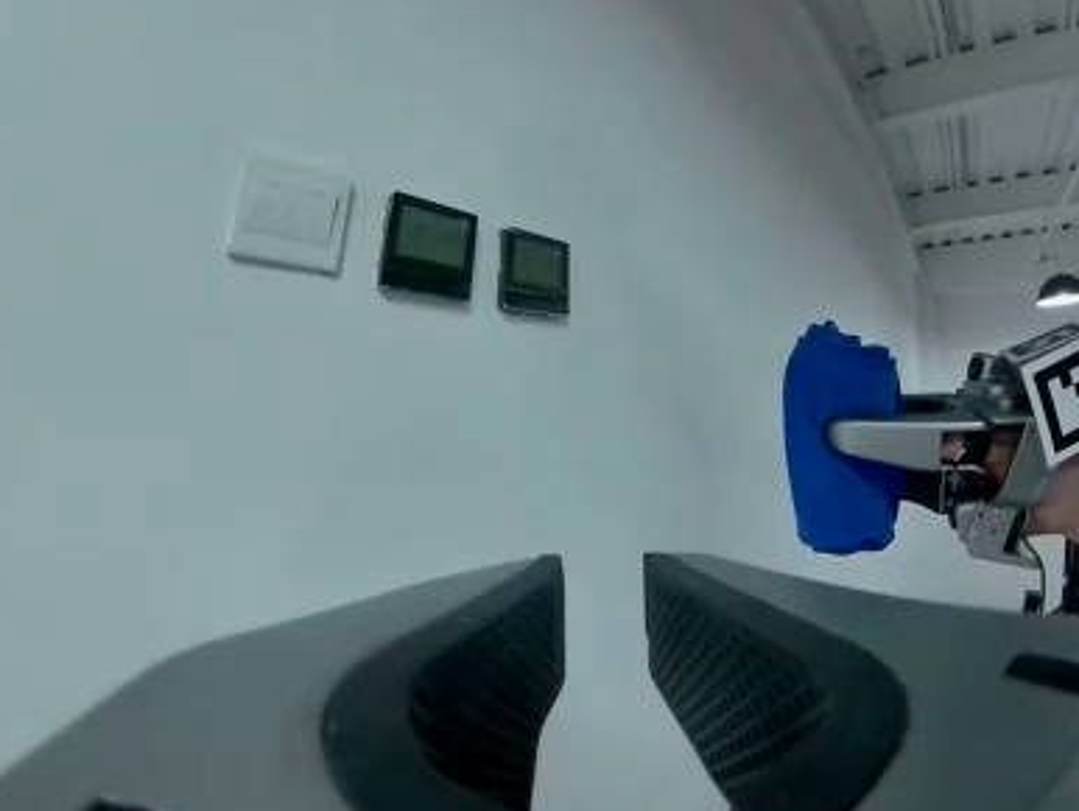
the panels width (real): 8.6 centimetres
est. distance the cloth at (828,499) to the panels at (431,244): 39.4 centimetres
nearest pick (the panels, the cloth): the cloth
